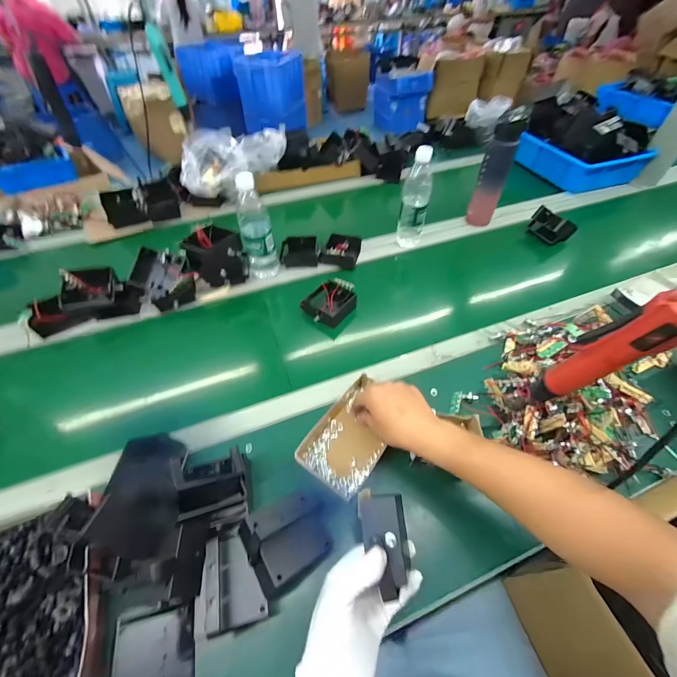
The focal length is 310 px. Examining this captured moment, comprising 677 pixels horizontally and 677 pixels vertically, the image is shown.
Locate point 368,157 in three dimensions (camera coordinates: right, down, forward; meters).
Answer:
(0.094, -0.576, 0.997)

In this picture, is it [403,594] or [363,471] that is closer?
[403,594]

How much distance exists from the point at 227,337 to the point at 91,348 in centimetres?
31.1

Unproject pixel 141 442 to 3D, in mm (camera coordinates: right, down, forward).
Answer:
(-301, 159, 476)

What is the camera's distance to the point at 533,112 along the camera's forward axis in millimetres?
1052

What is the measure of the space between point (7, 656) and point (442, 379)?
0.69 meters

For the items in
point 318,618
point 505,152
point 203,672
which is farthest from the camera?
point 505,152

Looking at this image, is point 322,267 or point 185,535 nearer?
point 185,535

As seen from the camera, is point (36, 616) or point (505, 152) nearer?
point (36, 616)

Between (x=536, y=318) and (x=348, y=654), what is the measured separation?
1.996 ft

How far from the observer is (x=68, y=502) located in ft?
1.19

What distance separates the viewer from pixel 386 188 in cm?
109.3

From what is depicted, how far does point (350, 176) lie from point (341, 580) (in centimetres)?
106.5

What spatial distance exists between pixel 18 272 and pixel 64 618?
0.94 metres

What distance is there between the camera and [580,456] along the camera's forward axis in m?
0.45

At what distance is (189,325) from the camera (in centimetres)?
82.5

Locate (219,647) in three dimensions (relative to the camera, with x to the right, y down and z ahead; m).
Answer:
(-0.136, 0.353, 0.357)

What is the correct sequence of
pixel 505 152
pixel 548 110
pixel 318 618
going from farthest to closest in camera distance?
pixel 548 110 > pixel 505 152 > pixel 318 618

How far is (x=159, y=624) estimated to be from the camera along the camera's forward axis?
0.35m

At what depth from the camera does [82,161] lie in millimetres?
1282

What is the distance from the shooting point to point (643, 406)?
0.51 metres

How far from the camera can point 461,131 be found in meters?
1.17

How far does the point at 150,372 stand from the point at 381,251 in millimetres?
753
